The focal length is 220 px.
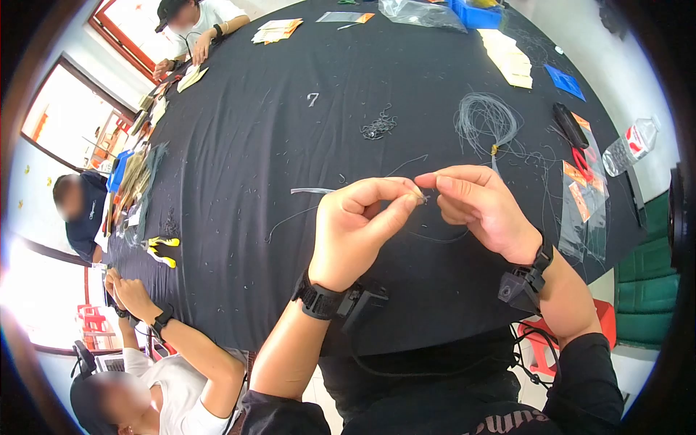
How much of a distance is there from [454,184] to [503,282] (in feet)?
0.382

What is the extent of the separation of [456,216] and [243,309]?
33.5 centimetres

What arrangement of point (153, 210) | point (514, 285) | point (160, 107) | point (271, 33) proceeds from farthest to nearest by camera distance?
point (160, 107) → point (271, 33) → point (153, 210) → point (514, 285)

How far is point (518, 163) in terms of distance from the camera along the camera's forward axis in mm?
274

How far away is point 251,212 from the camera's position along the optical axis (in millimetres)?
348

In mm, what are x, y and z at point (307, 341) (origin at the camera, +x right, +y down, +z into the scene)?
(-45, 137, 218)

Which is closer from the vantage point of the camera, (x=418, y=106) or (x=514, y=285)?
(x=514, y=285)

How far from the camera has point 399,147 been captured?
0.322m

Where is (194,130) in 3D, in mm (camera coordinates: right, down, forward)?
(-410, -237, 457)

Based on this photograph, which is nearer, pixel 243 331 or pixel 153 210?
pixel 243 331

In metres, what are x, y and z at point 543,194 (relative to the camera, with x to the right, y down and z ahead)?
(0.322, -0.040, 0.255)

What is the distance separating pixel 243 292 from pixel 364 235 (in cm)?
24.5

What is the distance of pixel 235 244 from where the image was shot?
341 mm

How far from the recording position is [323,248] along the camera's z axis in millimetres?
199

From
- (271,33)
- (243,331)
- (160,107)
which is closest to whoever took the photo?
(243,331)

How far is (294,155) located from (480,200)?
0.955ft

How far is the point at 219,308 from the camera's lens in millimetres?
318

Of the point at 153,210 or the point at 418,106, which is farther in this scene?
the point at 153,210

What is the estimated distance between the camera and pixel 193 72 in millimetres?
559

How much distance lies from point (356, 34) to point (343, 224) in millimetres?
534

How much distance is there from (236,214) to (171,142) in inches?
16.39

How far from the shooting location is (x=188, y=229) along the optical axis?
0.375m

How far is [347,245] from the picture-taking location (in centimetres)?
19.1
